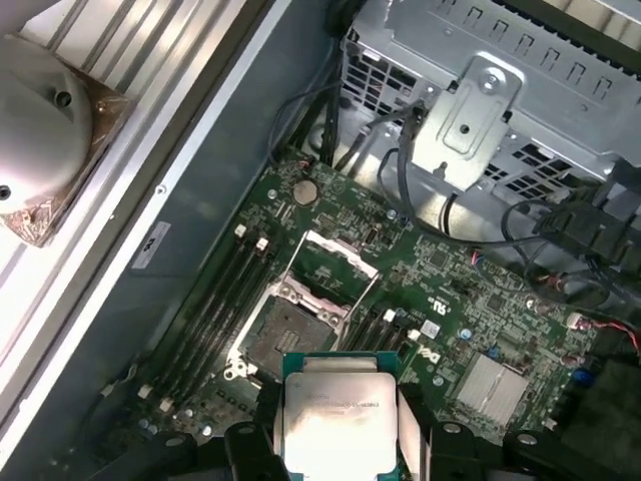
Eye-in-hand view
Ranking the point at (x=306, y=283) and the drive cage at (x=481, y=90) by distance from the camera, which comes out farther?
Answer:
The point at (x=306, y=283).
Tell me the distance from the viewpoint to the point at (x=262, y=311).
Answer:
0.326 meters.
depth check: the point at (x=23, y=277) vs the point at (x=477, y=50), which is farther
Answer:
The point at (x=23, y=277).
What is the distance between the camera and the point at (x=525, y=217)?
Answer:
0.344 meters.
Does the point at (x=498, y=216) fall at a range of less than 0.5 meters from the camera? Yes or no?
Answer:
Yes.
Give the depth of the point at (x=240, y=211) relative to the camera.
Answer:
0.334 meters.
